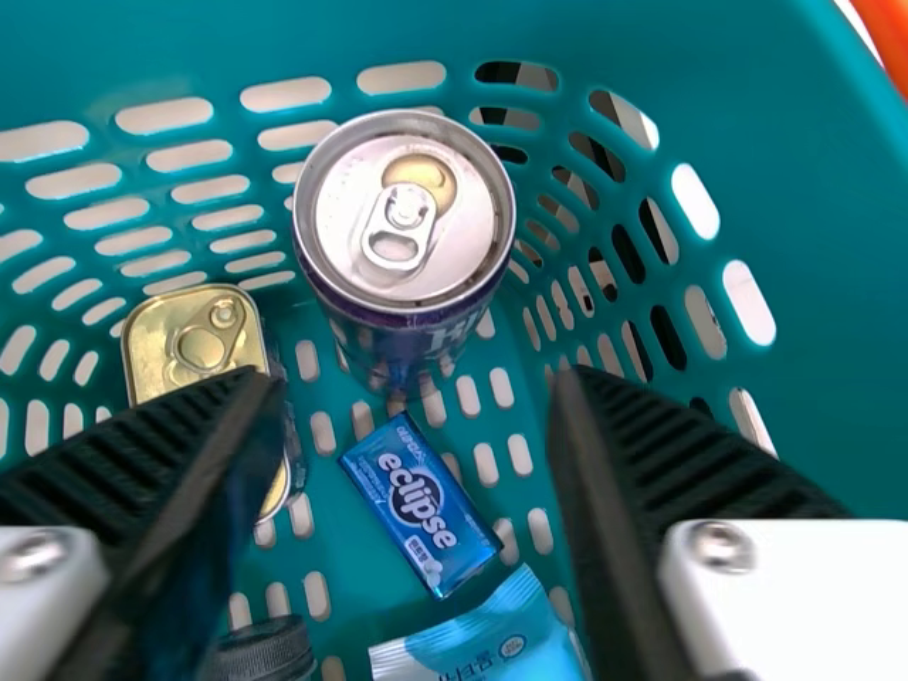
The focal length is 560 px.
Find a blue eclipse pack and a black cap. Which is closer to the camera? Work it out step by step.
Blue eclipse pack: at (419, 505), depth ≈ 24.3 cm
Black cap: at (266, 651), depth ≈ 20.1 cm
Comparison: 20.1 < 24.3
Closer to the camera: black cap
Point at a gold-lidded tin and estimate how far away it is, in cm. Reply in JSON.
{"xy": [196, 342], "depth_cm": 22.5}
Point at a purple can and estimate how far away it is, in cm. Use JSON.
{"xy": [400, 291], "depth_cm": 13.4}
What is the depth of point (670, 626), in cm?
6.2
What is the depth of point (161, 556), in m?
0.07
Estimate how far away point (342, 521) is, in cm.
25.9
